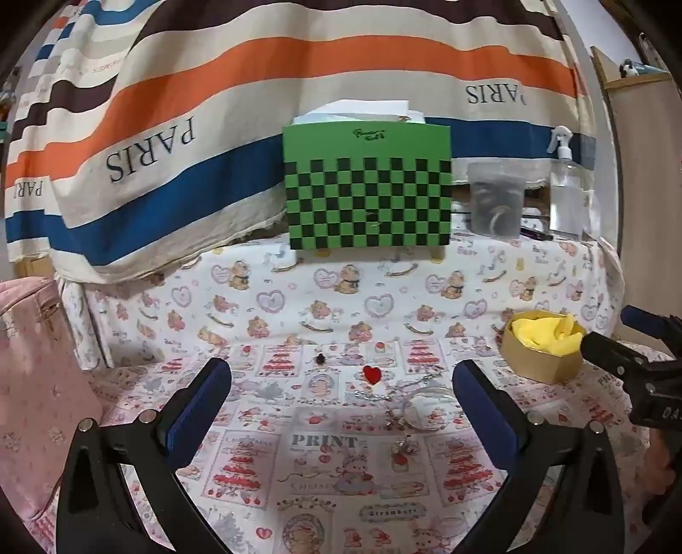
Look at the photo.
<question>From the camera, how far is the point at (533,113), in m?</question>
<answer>About 0.292 metres</answer>
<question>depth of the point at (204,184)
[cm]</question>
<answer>About 26.0 centimetres</answer>
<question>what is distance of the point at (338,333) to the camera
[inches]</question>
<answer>About 13.2 inches</answer>
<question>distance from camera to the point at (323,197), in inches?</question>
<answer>About 10.0 inches</answer>
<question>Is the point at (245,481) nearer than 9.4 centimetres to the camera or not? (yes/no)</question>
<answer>No</answer>
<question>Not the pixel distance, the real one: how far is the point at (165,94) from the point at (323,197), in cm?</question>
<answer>About 24.9 centimetres</answer>
